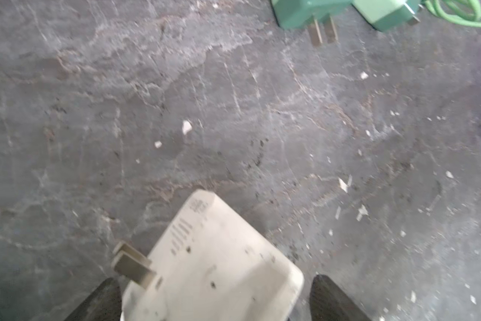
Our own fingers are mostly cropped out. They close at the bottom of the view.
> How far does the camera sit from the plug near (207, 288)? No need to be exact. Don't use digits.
Nine centimetres
